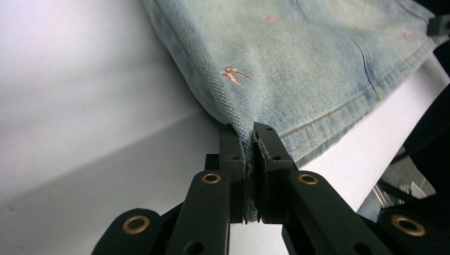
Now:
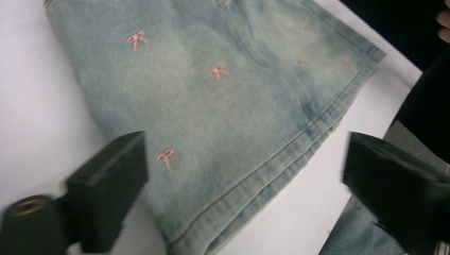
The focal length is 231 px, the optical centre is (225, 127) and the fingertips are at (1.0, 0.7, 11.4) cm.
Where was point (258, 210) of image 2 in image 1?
[313, 161]
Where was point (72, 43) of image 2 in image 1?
out of view
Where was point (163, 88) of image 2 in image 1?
[215, 15]
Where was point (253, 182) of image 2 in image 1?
[317, 130]
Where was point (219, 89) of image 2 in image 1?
[276, 26]
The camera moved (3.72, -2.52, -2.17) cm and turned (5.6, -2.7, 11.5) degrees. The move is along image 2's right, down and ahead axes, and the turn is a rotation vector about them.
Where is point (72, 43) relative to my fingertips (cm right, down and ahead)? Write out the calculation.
Same point in image 1: out of view, so can't triangulate
Estimated depth ~ 19.0 cm
Right of the camera = (x - centre x) * depth / focal length = (72 - 225) * 19.0 / 231 = -12.6 cm
Down from the camera = (y - centre y) * depth / focal length = (43 - 127) * 19.0 / 231 = -6.9 cm
Offset = (right, down, depth) - fingertips = (-12.6, -6.9, 19.0) - (1.0, 0.7, 11.4) = (-13.6, -7.6, 7.6) cm
If I closed now, would that point be between the fingertips? no
